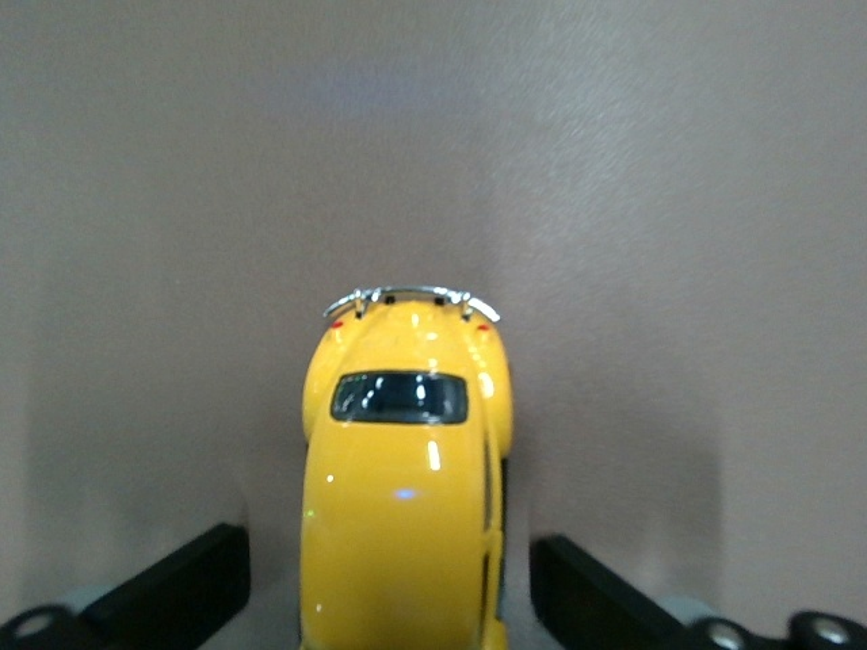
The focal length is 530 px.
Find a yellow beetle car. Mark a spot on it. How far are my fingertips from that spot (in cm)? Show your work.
Where the fingertips would meet: pixel (402, 517), depth ≈ 16.4 cm
Yellow beetle car: pixel (408, 486), depth ≈ 9.5 cm
Forward = object depth − fingertip depth = 9.5 − 16.4 = -6.9 cm
Right of the fingertips ≈ 0.6 cm
Down from the fingertips ≈ -3.1 cm
Distance = √(forward² + right² + down²) = √((-6.9)² + 0.6² + (-3.1)²) = 7.6 cm
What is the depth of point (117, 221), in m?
0.137
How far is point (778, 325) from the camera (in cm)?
12.6
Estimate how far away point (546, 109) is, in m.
0.134
